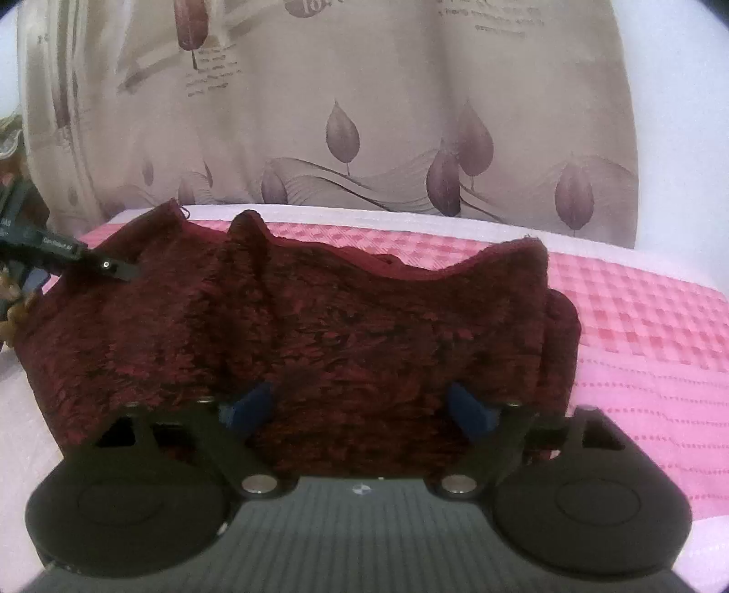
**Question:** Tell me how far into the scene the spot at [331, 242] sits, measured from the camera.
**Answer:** 36.3 centimetres.

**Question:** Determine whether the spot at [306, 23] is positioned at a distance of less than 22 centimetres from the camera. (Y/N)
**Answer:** N.

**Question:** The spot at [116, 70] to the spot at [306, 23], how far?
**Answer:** 50.0 centimetres.

